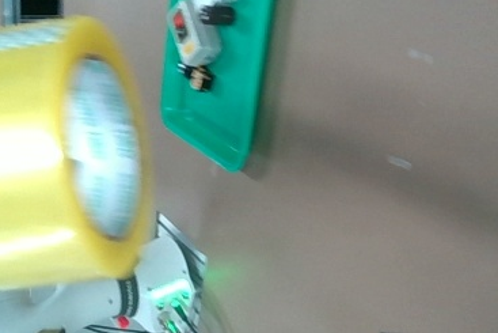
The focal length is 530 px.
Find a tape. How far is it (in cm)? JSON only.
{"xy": [29, 156], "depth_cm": 16.6}
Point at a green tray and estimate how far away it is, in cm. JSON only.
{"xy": [215, 120], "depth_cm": 92.0}
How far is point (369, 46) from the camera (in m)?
0.646
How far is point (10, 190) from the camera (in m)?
0.168
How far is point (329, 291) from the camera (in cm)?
75.8
